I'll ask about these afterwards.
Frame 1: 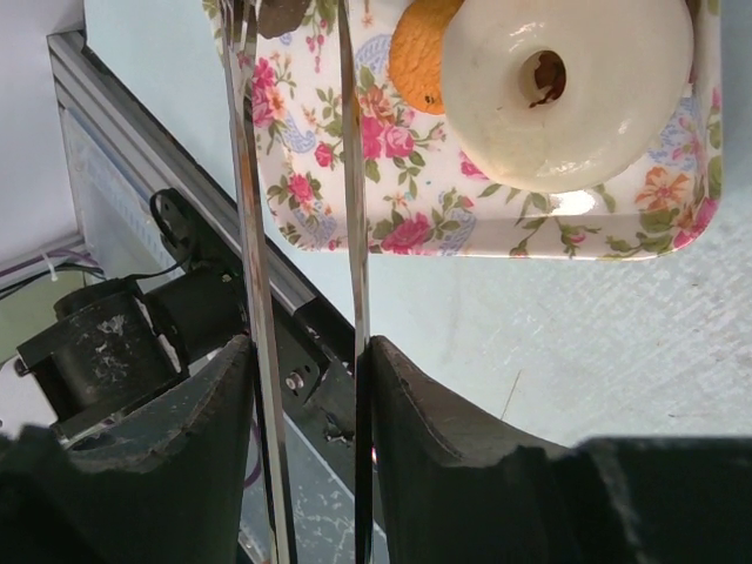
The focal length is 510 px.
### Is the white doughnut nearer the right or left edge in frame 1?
Right.

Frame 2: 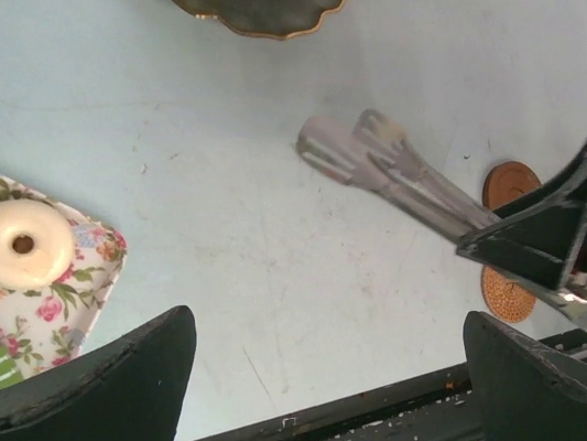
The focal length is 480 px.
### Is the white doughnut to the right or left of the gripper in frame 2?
Left.

